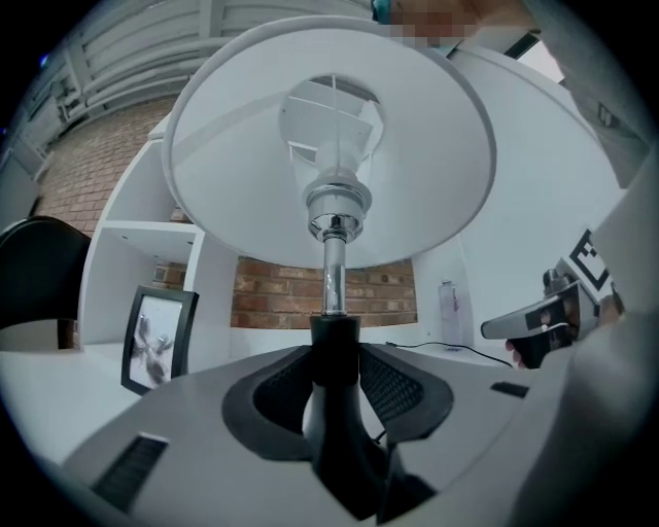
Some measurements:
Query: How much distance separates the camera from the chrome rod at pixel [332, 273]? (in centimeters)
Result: 11.4 centimeters.
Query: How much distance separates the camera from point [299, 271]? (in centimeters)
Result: 54.7 centimeters.
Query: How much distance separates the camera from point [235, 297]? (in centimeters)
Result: 45.0 centimeters.
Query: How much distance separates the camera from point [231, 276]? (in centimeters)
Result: 36.2 centimeters.
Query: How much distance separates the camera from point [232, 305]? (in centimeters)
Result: 44.1 centimeters.
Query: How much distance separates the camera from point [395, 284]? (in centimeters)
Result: 67.9 centimeters.
